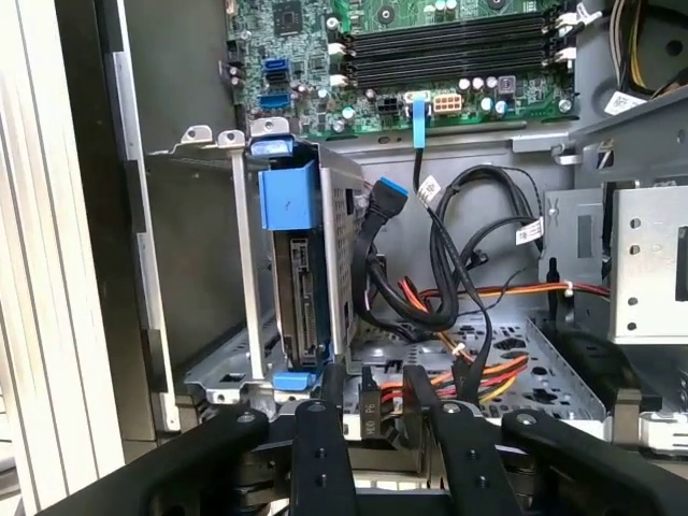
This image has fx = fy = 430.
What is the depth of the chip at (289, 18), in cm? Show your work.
Actual span ≈ 2.2 cm
Endpoints: (273, 18), (302, 18)
Span in pixels = 302 - 273 = 29 px
Distance = focal length · actual span / span in pixels = 430 · 2.2 / 29 = 32.6 cm
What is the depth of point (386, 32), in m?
0.30
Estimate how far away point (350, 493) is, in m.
0.07
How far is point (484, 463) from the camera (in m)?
0.08
